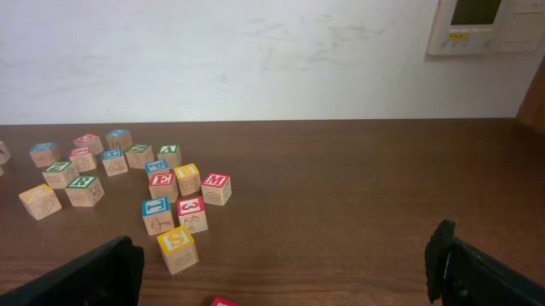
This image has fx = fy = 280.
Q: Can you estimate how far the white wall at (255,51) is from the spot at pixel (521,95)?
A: They're about 603 mm apart.
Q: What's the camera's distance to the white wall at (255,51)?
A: The depth is 560 mm.
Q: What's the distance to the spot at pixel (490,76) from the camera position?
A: It's roughly 591 mm from the lens.
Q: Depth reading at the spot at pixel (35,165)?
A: 475 mm from the camera.
